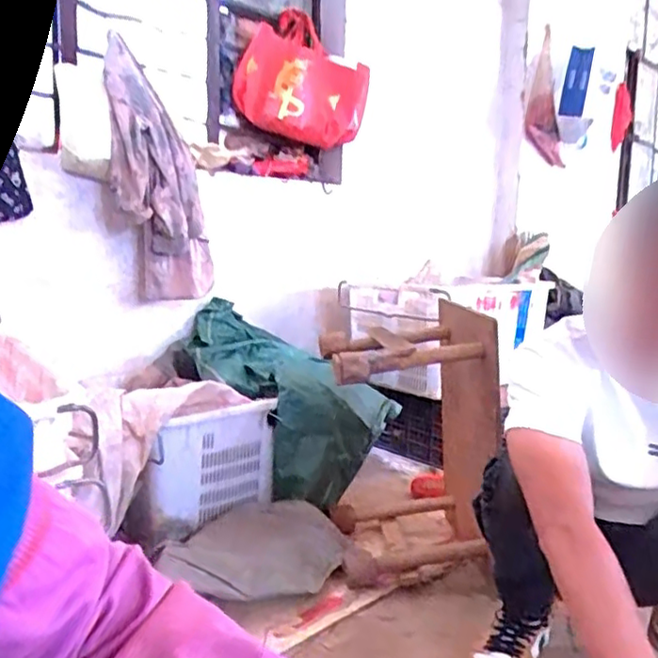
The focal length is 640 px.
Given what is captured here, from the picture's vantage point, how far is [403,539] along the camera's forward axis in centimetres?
151.9

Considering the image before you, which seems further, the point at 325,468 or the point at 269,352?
the point at 269,352

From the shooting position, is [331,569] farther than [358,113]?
No

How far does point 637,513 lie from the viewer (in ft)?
3.44

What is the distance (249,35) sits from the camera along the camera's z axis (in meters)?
1.77

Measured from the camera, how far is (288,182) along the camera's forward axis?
1915 millimetres

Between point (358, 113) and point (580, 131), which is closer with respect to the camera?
point (358, 113)

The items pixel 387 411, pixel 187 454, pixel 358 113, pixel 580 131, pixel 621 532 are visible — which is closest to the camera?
pixel 621 532

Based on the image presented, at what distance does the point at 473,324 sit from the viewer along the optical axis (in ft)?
4.52

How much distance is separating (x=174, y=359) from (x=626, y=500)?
1122 millimetres

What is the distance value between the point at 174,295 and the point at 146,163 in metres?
0.33

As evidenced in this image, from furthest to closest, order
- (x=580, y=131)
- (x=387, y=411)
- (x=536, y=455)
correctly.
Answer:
(x=580, y=131)
(x=387, y=411)
(x=536, y=455)

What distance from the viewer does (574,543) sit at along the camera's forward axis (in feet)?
2.58

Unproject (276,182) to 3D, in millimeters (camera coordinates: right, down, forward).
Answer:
(-155, -431, 1864)

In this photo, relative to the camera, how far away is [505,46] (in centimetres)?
224.5

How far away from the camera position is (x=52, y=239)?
1.51m

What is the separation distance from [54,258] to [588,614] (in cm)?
134.2

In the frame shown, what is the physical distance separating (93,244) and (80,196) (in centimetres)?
11.8

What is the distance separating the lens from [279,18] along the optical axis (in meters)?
1.77

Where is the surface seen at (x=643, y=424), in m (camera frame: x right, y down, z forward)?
(0.476, 0.144, 0.967)

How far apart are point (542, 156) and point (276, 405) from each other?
165.1 centimetres

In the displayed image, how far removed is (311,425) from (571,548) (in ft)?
2.63

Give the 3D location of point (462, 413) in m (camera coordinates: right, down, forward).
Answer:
(0.311, 0.198, 1.485)
